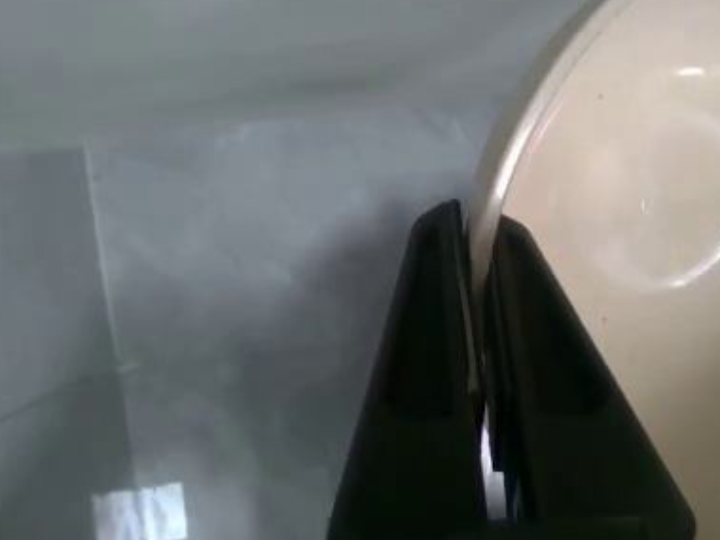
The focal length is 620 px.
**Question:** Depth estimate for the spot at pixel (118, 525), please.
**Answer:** Approximately 647 millimeters

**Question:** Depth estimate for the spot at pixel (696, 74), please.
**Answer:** Approximately 140 millimeters

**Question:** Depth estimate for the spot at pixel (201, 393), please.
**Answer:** Approximately 654 millimeters

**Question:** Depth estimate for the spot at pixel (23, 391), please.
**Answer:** Approximately 535 millimeters

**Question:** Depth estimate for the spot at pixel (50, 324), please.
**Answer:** Approximately 575 millimeters

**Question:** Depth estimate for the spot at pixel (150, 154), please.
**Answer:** Approximately 624 millimeters

